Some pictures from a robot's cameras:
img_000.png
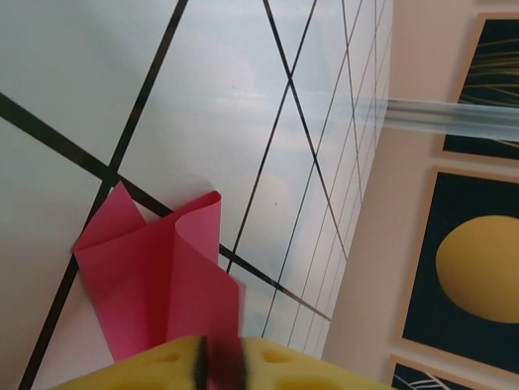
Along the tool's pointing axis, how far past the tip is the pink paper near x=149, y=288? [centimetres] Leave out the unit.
2.6
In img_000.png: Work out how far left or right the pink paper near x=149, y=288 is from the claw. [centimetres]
2.2 left
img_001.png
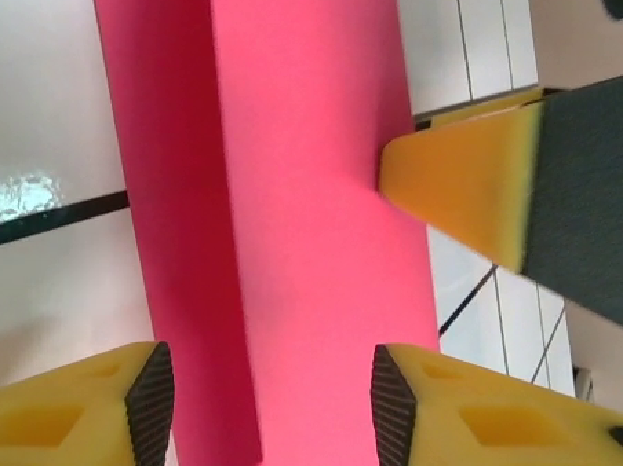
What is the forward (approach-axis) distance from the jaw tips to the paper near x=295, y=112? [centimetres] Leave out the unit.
4.5
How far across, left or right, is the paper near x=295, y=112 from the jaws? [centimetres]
0.5 right
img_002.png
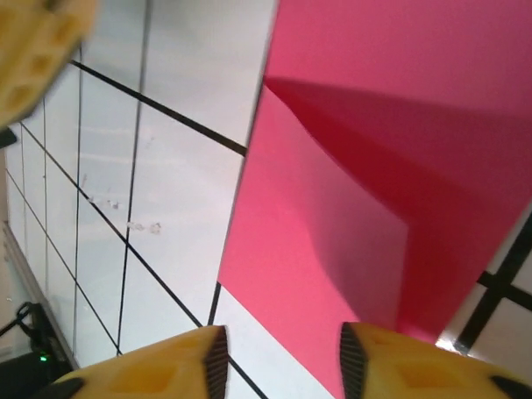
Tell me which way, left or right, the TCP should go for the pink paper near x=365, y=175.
right
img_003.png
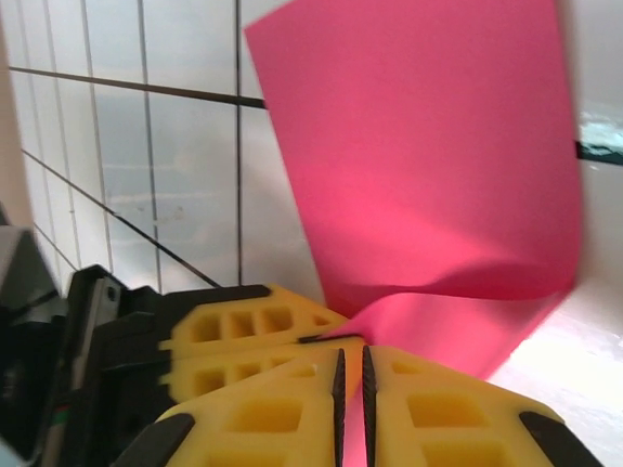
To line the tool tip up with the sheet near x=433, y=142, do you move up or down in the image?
up
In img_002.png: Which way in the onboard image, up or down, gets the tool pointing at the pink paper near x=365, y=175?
up
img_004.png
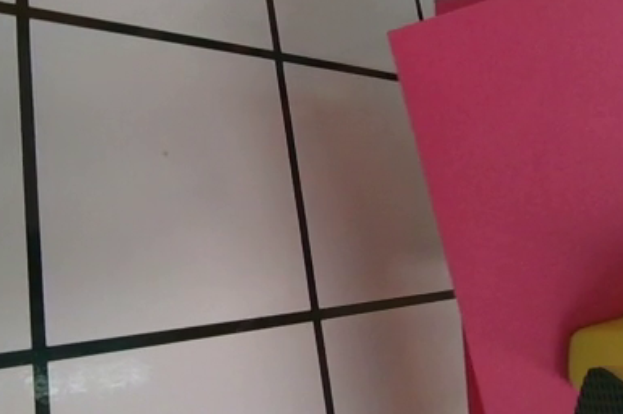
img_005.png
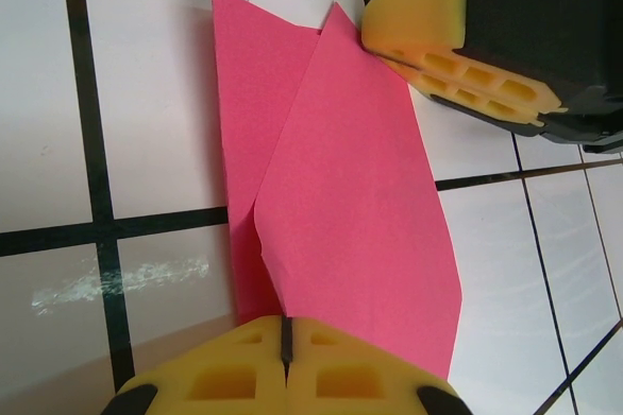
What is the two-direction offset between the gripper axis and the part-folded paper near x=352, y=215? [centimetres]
1.9 right; 1.0 up
